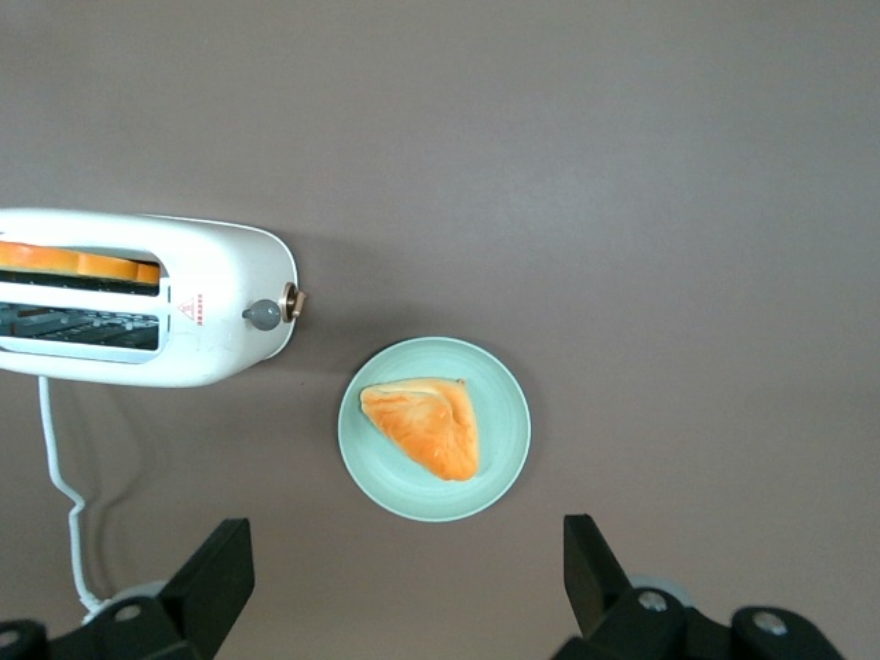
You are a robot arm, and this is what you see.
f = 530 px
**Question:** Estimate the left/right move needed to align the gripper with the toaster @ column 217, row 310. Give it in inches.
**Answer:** Roughly 6 inches to the left for the toaster @ column 217, row 310.

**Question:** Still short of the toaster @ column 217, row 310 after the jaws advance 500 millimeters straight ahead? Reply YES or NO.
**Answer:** NO

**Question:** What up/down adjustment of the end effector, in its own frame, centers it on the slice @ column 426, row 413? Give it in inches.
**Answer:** The up/down move of the end effector in its own frame that lines it up with the slice @ column 426, row 413 is 3 inches down.

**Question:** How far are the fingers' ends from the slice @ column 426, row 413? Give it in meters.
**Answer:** It measures 0.37 meters.

